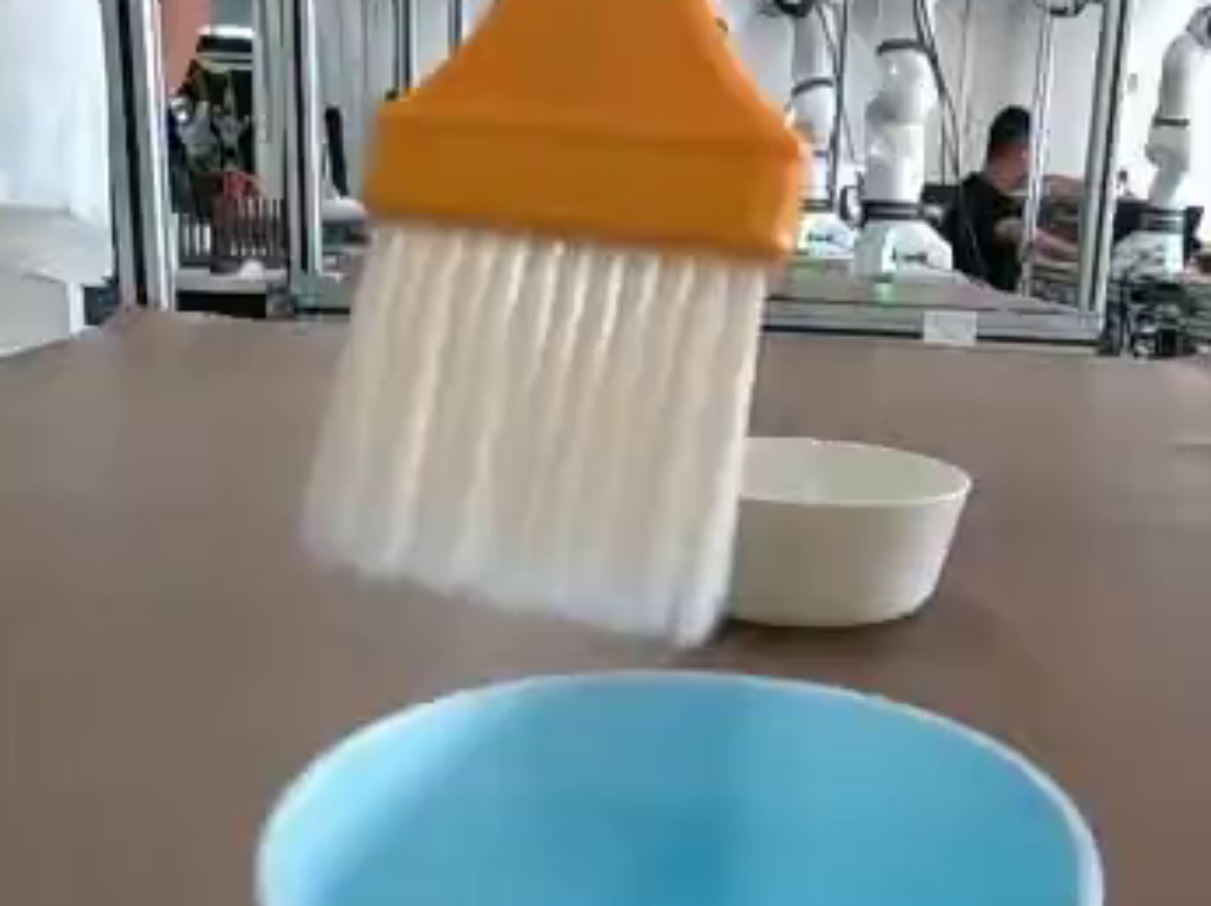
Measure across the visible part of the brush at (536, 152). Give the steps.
Real span ~ 5.0 cm
Edge pixels: (380, 121), (798, 205)
Span in pixels = sqrt((798 - 380)**2 + (205 - 121)**2) = 426 px
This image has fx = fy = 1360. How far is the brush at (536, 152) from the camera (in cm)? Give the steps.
Distance from the camera = focal length * real span / span in pixels = 1360 * 5.0 / 426 = 16.0 cm
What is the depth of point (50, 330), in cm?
111.1
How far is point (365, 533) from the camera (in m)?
0.156
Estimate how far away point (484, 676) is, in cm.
39.7
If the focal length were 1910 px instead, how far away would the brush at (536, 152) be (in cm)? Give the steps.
Distance from the camera = focal length * real span / span in pixels = 1910 * 5.0 / 426 = 22.4 cm
